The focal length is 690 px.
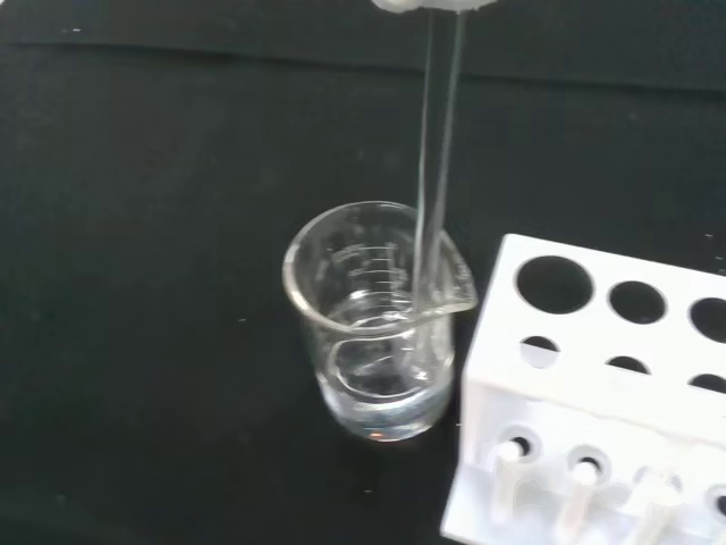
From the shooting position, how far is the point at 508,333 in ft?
0.877

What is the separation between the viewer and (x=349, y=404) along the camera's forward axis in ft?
1.018

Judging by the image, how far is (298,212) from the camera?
0.424 m

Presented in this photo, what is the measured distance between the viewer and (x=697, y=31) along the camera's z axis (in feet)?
1.678

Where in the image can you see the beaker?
(381, 330)

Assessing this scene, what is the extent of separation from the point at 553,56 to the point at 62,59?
36.9 centimetres

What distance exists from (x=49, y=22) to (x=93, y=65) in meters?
0.083

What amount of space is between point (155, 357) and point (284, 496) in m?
0.106

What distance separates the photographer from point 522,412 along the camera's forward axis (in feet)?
0.873

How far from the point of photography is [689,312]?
27.1cm

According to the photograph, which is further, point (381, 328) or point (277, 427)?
point (277, 427)

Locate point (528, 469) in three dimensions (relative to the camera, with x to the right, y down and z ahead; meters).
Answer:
(0.064, 0.078, 0.278)

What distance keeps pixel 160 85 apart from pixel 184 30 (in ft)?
0.233

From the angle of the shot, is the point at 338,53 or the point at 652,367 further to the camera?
the point at 338,53

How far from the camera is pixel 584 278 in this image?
0.288 metres

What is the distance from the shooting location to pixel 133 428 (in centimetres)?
34.1

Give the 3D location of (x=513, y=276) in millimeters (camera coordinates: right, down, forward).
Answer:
(60, 1, 284)

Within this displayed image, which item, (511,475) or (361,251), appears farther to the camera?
(361,251)
